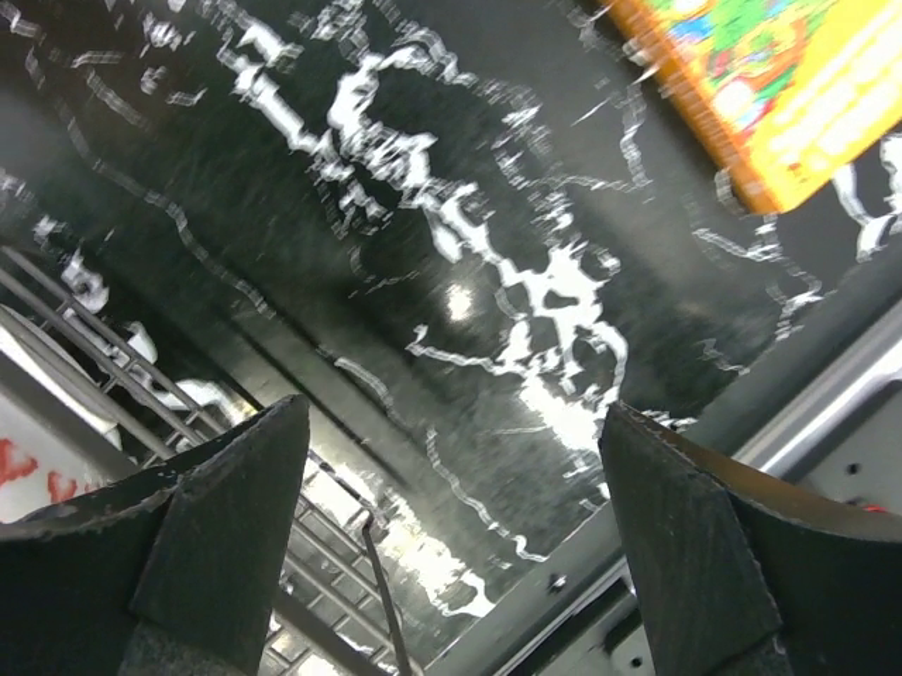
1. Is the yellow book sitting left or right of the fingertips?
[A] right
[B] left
A
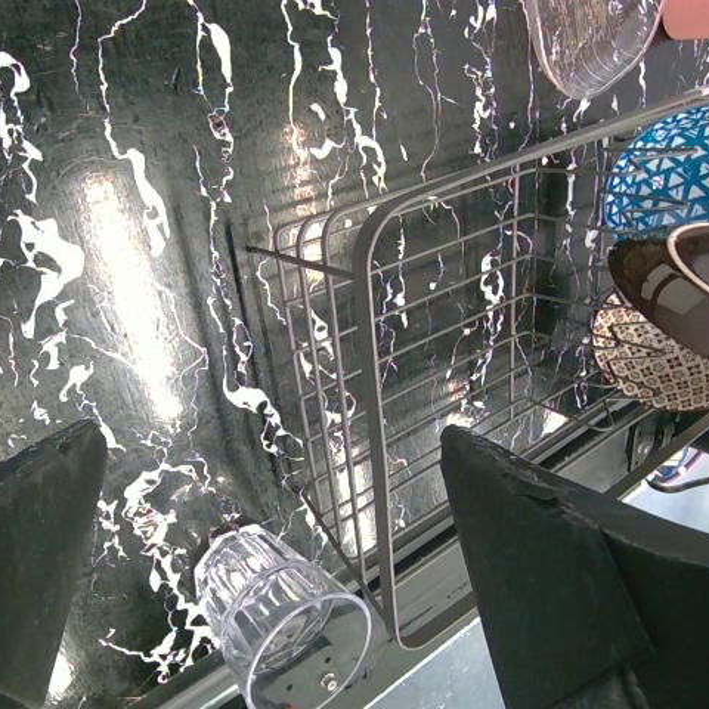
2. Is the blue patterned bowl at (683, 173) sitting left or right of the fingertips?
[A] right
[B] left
A
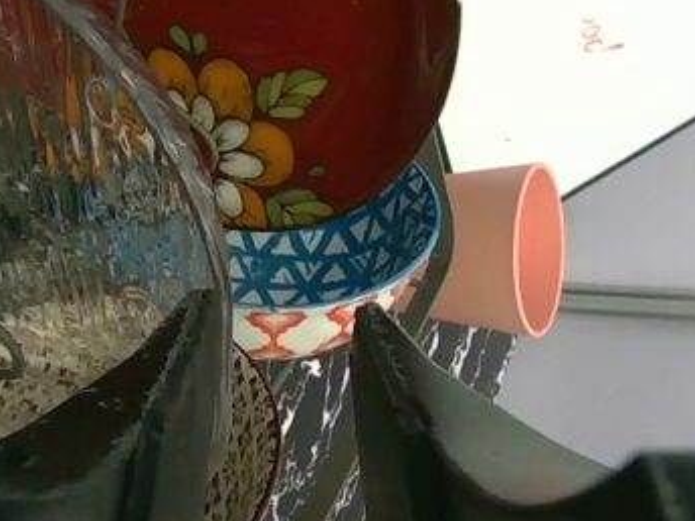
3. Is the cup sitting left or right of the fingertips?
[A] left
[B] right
B
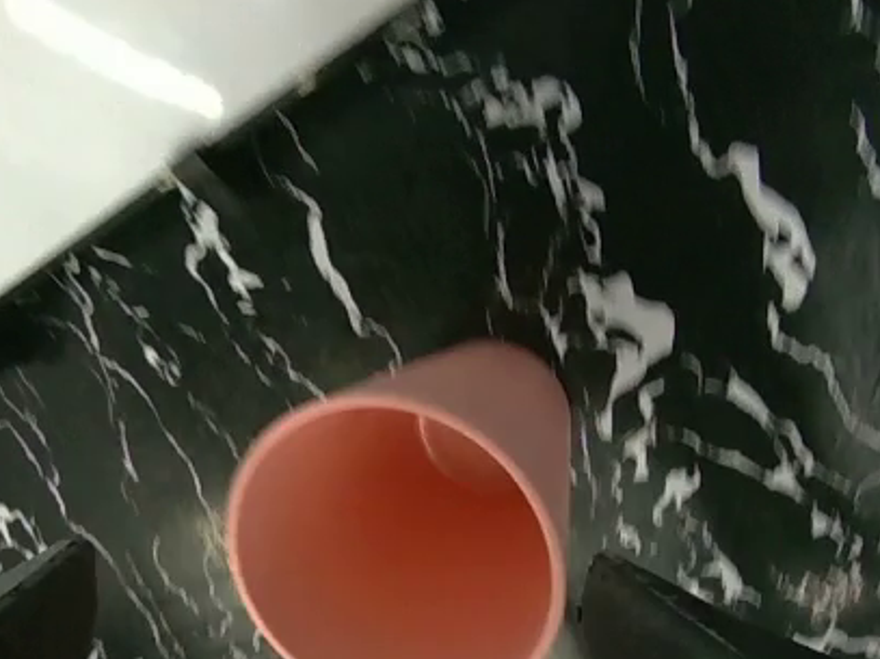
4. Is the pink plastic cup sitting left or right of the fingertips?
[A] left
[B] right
B
